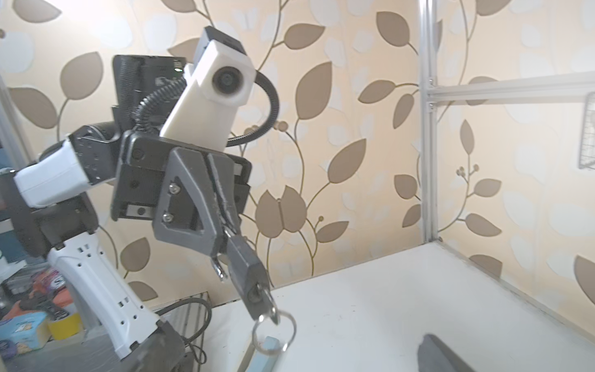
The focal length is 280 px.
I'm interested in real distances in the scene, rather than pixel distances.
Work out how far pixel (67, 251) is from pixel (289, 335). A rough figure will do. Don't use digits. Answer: Forty-four centimetres.
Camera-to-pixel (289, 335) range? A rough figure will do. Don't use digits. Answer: Sixty centimetres.
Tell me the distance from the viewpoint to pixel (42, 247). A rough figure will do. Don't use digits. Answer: Forty-one centimetres.
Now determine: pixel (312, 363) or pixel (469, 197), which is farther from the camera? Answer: Pixel (469, 197).
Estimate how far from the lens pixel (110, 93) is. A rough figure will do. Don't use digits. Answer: Sixty-three centimetres.
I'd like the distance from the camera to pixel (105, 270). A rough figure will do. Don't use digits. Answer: Forty-four centimetres.
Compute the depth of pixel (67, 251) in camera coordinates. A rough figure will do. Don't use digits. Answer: Forty-two centimetres.
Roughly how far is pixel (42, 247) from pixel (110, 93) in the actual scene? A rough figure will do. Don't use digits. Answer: Thirty-seven centimetres.
